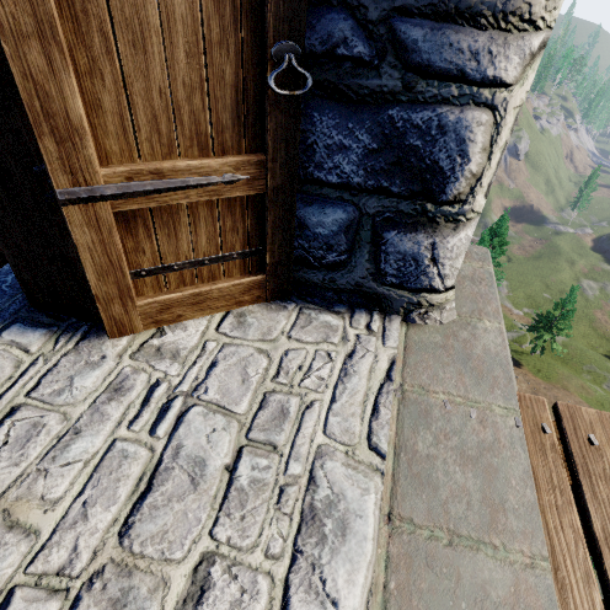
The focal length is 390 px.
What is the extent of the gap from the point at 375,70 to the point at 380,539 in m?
1.49

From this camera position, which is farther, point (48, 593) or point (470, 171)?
point (470, 171)

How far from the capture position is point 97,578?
42.6 inches

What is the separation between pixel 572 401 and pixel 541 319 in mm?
8931

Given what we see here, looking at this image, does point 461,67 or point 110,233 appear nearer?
point 461,67

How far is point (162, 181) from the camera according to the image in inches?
53.7

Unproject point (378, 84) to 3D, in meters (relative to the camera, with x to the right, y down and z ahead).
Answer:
(0.25, -0.74, 1.30)

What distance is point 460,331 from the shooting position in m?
1.91

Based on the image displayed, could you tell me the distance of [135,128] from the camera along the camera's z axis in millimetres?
1262

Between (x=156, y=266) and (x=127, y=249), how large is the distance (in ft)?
0.43

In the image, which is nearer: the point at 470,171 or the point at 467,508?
the point at 467,508

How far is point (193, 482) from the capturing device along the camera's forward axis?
128cm

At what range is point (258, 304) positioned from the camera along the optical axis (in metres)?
1.94

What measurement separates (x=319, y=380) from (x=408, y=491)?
52 cm

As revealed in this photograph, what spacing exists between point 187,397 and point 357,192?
1.03m

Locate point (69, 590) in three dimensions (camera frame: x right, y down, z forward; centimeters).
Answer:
(-60, 74, 106)

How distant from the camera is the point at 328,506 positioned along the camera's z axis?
124 cm

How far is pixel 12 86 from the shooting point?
116cm

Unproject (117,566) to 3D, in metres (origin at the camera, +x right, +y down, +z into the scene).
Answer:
(-0.50, 0.71, 1.10)

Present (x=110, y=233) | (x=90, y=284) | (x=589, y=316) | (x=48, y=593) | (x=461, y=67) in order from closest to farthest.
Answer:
(x=48, y=593), (x=461, y=67), (x=110, y=233), (x=90, y=284), (x=589, y=316)

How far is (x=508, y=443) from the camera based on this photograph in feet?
4.80

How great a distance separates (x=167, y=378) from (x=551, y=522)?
4.74ft

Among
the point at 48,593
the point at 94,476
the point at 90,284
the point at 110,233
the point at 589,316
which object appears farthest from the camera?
the point at 589,316
